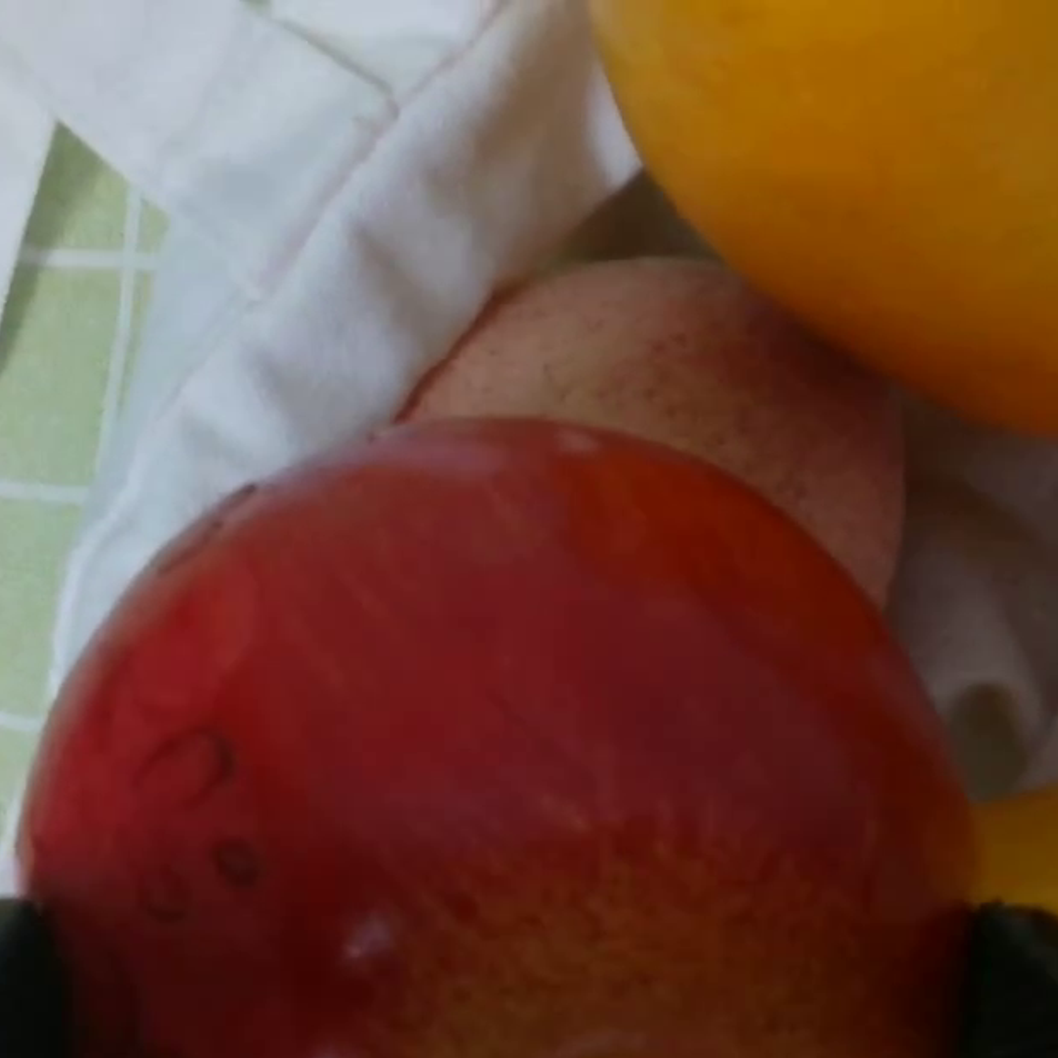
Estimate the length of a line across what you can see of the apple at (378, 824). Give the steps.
Actual size ≈ 6.7 cm
Edges: (26, 824), (966, 824)
Size in the image = 966 - 26 = 940 px
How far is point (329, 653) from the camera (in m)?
0.10
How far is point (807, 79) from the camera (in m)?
0.13
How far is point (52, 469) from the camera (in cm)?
26.2
